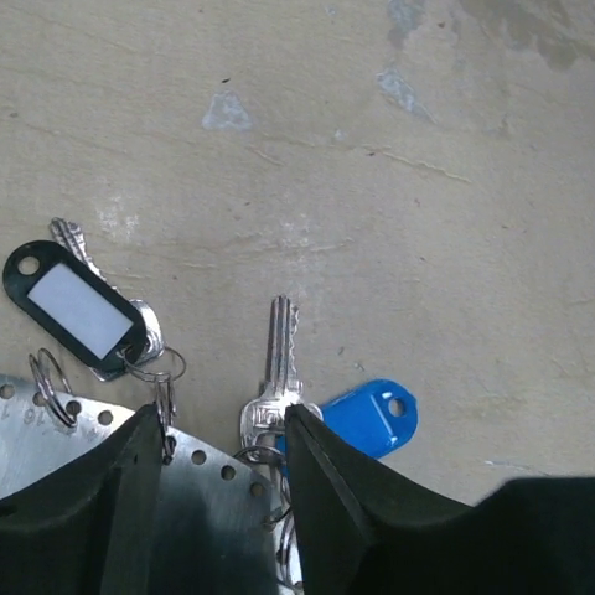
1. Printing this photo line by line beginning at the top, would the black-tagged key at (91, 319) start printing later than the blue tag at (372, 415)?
no
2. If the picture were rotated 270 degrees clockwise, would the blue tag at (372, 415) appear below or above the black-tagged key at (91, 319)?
above
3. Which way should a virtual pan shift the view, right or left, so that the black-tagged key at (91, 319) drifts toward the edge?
right
